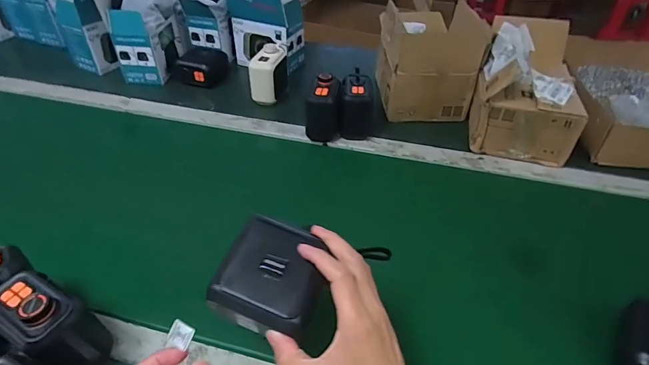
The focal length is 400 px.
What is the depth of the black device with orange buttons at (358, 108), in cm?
72.0
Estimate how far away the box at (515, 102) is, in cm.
69.9
